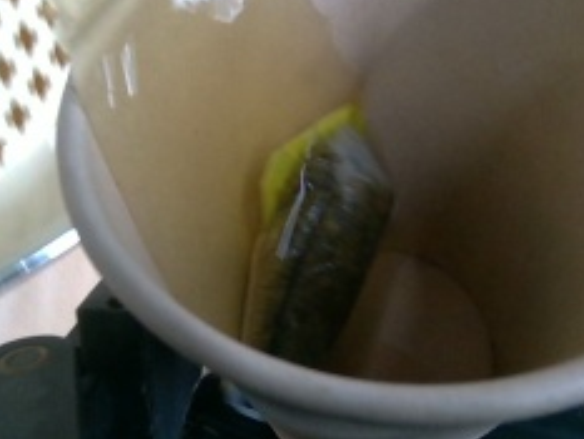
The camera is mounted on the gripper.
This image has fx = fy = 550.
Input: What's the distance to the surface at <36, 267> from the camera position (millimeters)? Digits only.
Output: 134
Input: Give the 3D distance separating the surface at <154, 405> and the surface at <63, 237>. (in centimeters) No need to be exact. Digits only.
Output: 8
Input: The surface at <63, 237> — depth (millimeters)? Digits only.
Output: 141
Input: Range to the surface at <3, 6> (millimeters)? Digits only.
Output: 144
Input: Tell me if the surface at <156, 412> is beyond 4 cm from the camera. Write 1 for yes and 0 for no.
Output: 1
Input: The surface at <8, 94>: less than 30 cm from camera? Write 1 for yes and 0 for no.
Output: 1
